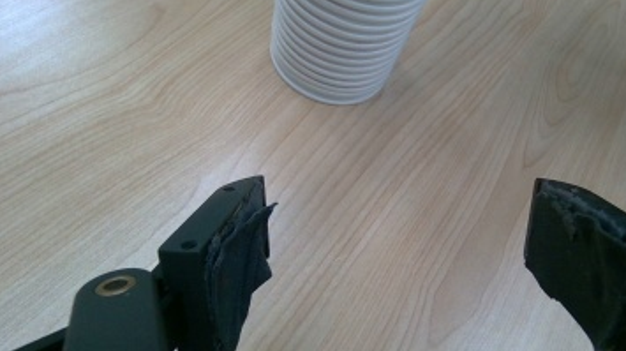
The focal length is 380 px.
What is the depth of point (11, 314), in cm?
13.7
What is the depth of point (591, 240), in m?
0.06
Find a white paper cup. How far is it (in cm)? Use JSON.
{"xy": [342, 23], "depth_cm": 16.9}
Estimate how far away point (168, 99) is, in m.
0.19
